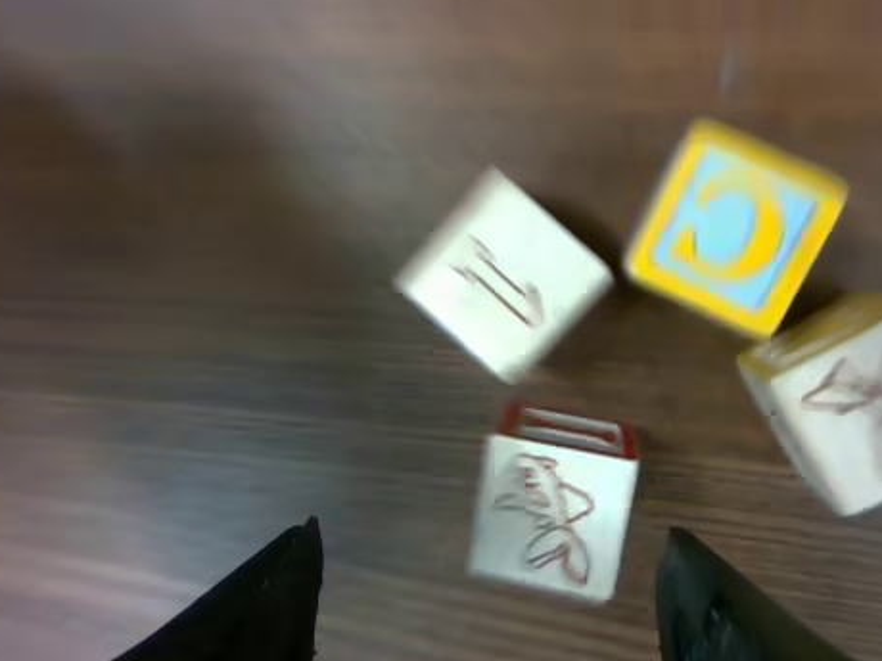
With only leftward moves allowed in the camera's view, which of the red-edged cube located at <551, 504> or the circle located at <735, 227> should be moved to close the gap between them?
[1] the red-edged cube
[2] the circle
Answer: [2] the circle
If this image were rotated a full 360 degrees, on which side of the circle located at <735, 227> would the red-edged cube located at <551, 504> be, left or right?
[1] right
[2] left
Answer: [2] left
